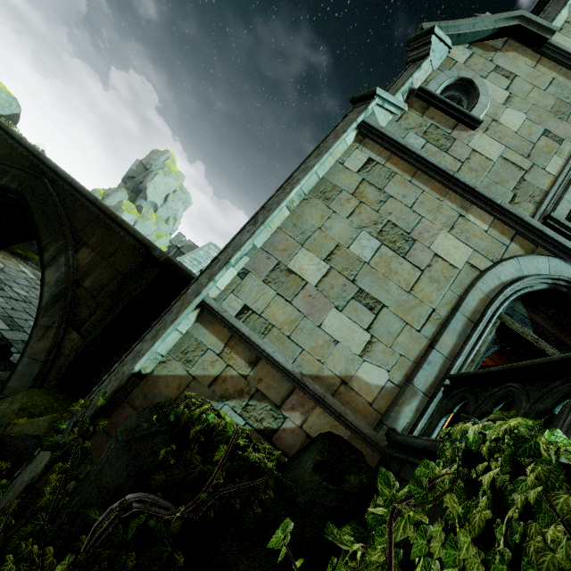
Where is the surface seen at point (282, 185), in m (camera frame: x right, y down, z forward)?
(-0.06, -1.91, 5.43)

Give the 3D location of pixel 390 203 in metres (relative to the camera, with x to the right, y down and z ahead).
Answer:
(1.91, -1.48, 5.19)

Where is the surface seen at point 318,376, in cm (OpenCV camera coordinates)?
(52, 141, 440)

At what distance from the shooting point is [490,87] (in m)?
6.20

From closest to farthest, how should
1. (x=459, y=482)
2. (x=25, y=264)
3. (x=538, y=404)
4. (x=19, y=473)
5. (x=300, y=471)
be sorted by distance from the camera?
(x=459, y=482), (x=538, y=404), (x=300, y=471), (x=19, y=473), (x=25, y=264)

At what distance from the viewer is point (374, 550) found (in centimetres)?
217

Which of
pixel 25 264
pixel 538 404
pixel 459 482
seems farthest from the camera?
pixel 25 264

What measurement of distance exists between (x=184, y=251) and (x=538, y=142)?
4674 cm

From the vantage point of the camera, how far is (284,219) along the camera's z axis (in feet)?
16.7

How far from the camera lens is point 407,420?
4188 millimetres

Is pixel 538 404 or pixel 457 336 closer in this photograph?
pixel 538 404

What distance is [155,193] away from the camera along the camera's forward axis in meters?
45.0

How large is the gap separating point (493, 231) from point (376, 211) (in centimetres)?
210

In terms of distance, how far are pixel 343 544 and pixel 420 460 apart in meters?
1.26

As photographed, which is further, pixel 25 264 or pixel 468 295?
pixel 25 264

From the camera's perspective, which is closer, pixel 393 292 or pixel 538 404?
pixel 538 404

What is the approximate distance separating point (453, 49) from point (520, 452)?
326 inches

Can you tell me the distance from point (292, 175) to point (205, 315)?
3.09m

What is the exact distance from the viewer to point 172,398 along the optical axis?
169 inches

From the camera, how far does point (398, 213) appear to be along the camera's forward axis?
5145 millimetres

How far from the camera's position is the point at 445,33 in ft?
20.5

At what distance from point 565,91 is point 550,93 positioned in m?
0.35

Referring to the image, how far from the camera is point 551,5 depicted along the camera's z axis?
22.8 ft
